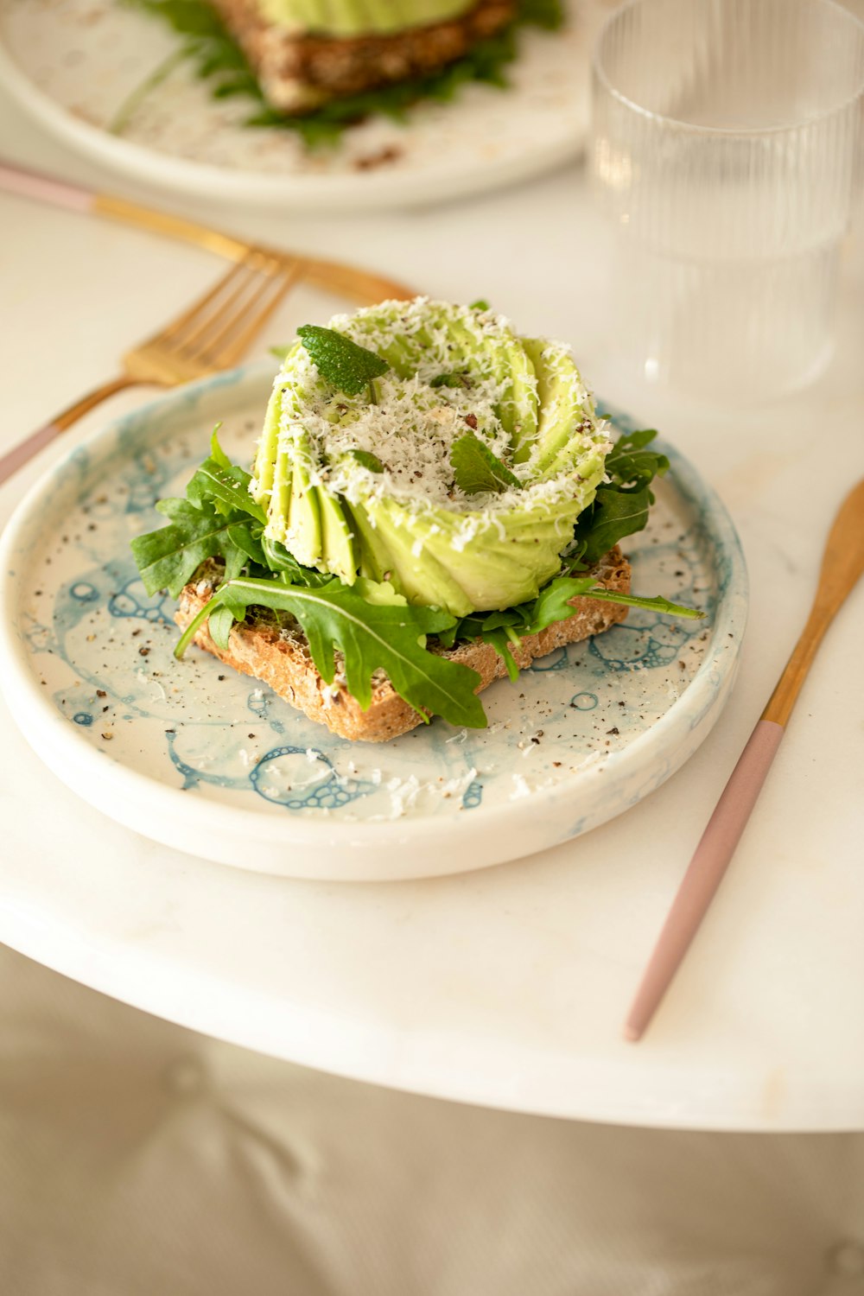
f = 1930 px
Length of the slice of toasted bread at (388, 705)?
116 millimetres

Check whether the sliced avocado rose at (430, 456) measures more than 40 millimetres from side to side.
Yes

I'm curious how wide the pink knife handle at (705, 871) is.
9 millimetres

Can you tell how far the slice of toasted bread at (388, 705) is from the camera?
508 millimetres

